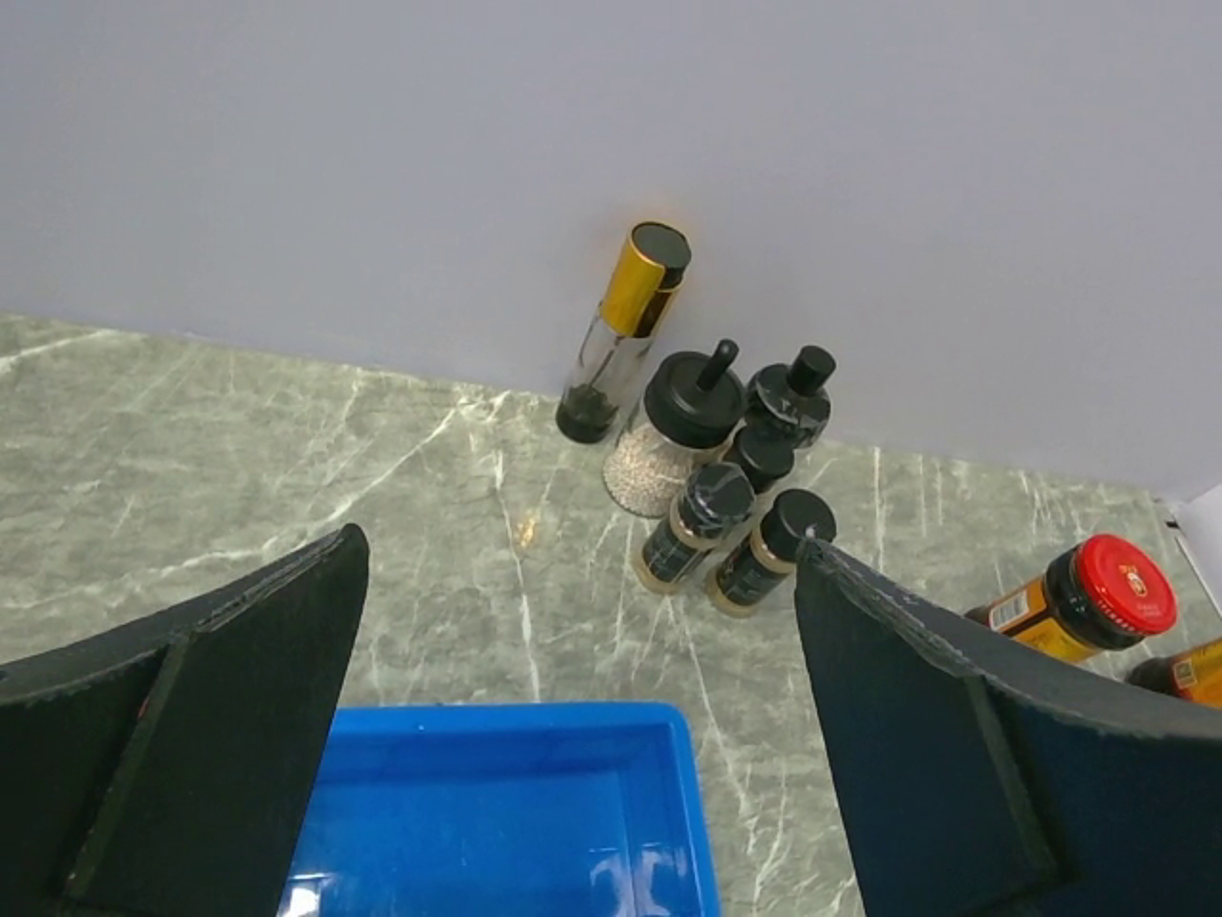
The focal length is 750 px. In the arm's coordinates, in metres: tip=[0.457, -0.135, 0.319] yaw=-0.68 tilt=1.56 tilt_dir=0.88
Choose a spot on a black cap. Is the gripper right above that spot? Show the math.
Black cap: pixel (694, 392)
Spot straight below the gripper: (408, 851)
Offset right in the image ~ 0.120 m
Offset up in the image ~ 0.246 m
Image right, in the arm's axes = (cos(yaw), sin(yaw)) = (cos(-0.68), sin(-0.68)) = (0.778, -0.629)
Image up, in the arm's axes = (-sin(yaw), cos(yaw)) = (0.629, 0.778)
Move = offset right * image right + offset up * image up = 0.120 * (0.778, -0.629) + 0.246 * (0.629, 0.778) = (0.248, 0.116) m
New position = tip + move = (0.457, -0.135) + (0.248, 0.116) = (0.705, -0.019) m
Length of the move = sqrt(0.248**2 + 0.116**2) = 0.274 m
Lined up (within 0.02 m)? 0.274 >= 0.02, so no
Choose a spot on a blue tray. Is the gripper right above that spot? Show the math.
Blue tray: pixel (541, 810)
Spot straight below the gripper: (408, 851)
Offset right in the image ~ 0.067 m
Offset up in the image ~ 0.024 m
Image right, in the arm's axes = (cos(yaw), sin(yaw)) = (cos(-0.68), sin(-0.68)) = (0.778, -0.629)
Image up, in the arm's axes = (-sin(yaw), cos(yaw)) = (0.629, 0.778)
Move = offset right * image right + offset up * image up = 0.067 * (0.778, -0.629) + 0.024 * (0.629, 0.778) = (0.067, -0.023) m
New position = tip + move = (0.457, -0.135) + (0.067, -0.023) = (0.524, -0.158) m
Length of the move = sqrt(0.067**2 + (-0.023)**2) = 0.071 m
Lined up (within 0.02 m)? 0.071 >= 0.02, so no
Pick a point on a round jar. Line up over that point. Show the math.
Round jar: pixel (1100, 597)
Spot straight below the gripper: (408, 851)
Offset right in the image ~ 0.369 m
Offset up in the image ~ 0.138 m
Image right, in the arm's axes = (cos(yaw), sin(yaw)) = (cos(-0.68), sin(-0.68)) = (0.778, -0.629)
Image up, in the arm's axes = (-sin(yaw), cos(yaw)) = (0.629, 0.778)
Move = offset right * image right + offset up * image up = 0.369 * (0.778, -0.629) + 0.138 * (0.629, 0.778) = (0.374, -0.125) m
New position = tip + move = (0.457, -0.135) + (0.374, -0.125) = (0.831, -0.260) m
Length of the move = sqrt(0.374**2 + (-0.125)**2) = 0.394 m
Already lined up (within 0.02 m)? 0.394 >= 0.02, so no
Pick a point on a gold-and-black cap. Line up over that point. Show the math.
Gold-and-black cap: pixel (655, 256)
Spot straight below the gripper: (408, 851)
Offset right in the image ~ 0.071 m
Offset up in the image ~ 0.281 m
Image right, in the arm's axes = (cos(yaw), sin(yaw)) = (cos(-0.68), sin(-0.68)) = (0.778, -0.629)
Image up, in the arm's axes = (-sin(yaw), cos(yaw)) = (0.629, 0.778)
Move = offset right * image right + offset up * image up = 0.071 * (0.778, -0.629) + 0.281 * (0.629, 0.778) = (0.232, 0.174) m
New position = tip + move = (0.457, -0.135) + (0.232, 0.174) = (0.689, 0.039) m
Length of the move = sqrt(0.232**2 + 0.174**2) = 0.290 m
Already lined up (within 0.02 m)? 0.290 >= 0.02, so no
